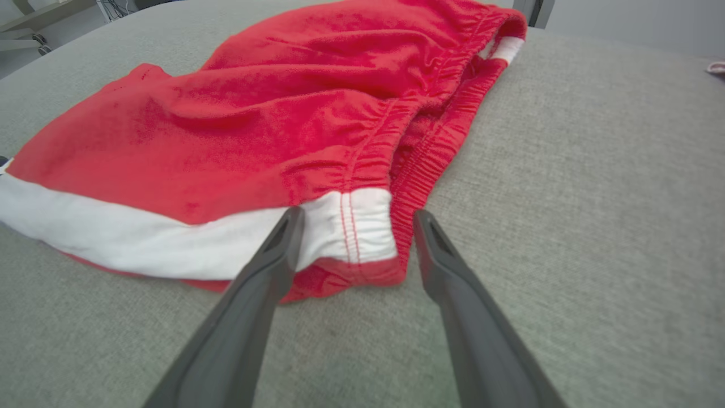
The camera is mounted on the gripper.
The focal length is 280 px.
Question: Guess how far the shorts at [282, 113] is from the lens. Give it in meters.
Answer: 0.134 meters

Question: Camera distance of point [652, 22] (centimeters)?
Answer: 39.3 centimeters

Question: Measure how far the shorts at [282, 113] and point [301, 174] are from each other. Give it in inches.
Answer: 1.7 inches

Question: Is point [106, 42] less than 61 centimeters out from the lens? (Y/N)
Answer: Y

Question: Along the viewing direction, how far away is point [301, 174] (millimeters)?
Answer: 108 millimeters

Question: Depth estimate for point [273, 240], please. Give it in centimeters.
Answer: 8.6 centimeters

